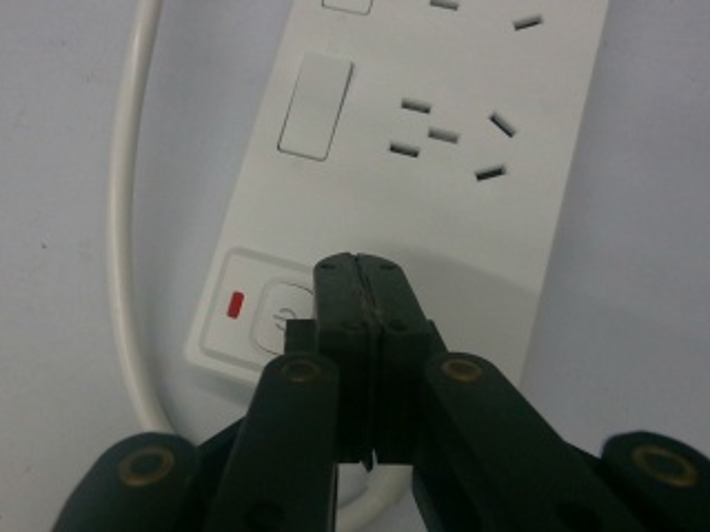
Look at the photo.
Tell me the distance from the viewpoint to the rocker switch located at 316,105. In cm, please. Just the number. 13.0
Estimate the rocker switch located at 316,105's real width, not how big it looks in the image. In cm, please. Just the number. 1.4
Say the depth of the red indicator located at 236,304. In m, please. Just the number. 0.124
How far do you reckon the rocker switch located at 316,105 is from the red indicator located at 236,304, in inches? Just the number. 2.3
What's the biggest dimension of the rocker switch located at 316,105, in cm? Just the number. 2.9
